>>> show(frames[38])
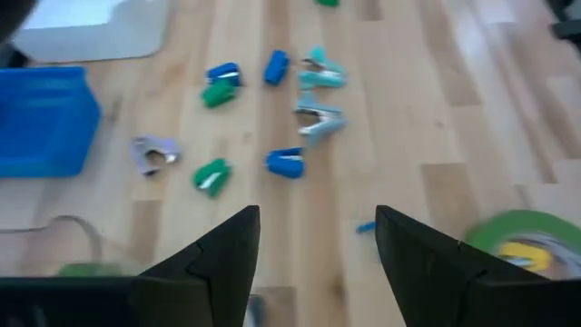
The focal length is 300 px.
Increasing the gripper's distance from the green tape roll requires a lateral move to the left.
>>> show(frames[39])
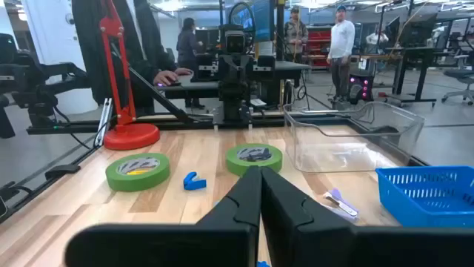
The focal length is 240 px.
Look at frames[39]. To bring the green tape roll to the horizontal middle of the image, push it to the right.
